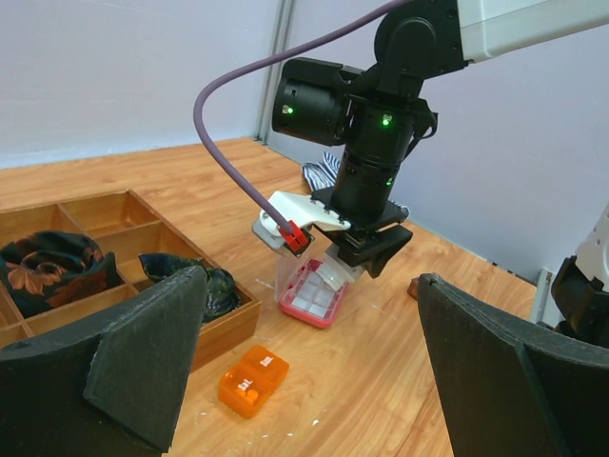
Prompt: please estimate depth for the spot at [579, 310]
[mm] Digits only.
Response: 377

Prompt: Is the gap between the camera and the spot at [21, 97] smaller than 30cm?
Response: Nope.

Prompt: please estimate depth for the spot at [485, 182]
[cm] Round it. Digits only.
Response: 72

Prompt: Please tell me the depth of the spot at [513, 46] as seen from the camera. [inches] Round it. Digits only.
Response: 11

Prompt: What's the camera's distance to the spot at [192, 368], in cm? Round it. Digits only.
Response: 33

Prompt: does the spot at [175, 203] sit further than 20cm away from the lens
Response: Yep.

